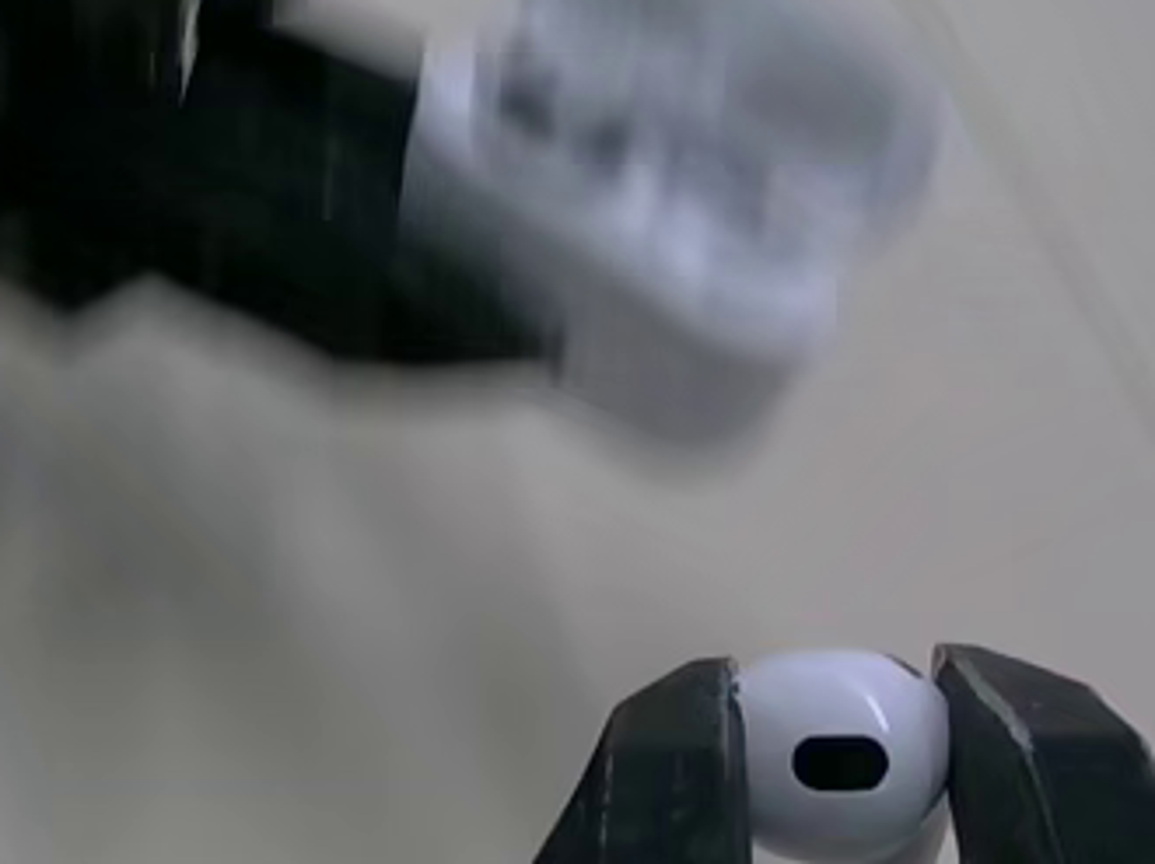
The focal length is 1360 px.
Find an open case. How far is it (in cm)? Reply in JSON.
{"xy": [687, 131], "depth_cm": 14.7}
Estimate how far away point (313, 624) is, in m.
0.275
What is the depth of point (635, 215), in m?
0.145
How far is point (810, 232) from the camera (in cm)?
14.8
